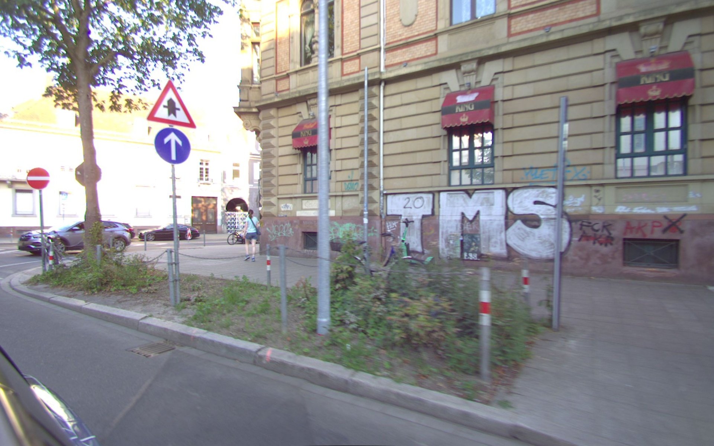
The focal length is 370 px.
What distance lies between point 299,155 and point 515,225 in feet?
22.4

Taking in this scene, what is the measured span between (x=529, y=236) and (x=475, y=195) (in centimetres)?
154

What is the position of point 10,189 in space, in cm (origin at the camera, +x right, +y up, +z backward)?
(-2610, 238, -2842)

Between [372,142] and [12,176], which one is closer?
[372,142]

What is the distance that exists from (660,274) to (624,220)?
1157mm

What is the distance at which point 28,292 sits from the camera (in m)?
7.64

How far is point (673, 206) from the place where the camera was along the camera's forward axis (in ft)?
23.2

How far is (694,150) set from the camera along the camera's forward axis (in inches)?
274

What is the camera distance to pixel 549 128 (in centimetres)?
821

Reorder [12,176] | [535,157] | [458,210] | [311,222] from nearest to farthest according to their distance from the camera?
[535,157], [458,210], [311,222], [12,176]

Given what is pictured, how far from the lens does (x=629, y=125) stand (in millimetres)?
7547

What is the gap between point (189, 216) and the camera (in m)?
35.9

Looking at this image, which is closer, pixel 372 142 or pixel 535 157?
pixel 535 157

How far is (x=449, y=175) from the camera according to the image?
9.49m

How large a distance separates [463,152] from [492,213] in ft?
5.52

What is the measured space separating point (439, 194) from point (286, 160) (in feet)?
17.7

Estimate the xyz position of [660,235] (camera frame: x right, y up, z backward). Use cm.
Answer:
(595, -26, -715)

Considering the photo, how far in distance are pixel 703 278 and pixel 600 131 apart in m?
3.25

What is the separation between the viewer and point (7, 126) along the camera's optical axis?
27.9 meters

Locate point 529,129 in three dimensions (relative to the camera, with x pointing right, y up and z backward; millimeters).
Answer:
(4040, 2036, -8416)

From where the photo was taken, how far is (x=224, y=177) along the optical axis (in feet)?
124

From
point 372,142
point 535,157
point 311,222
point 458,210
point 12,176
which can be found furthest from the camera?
point 12,176

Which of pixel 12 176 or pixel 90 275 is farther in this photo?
pixel 12 176
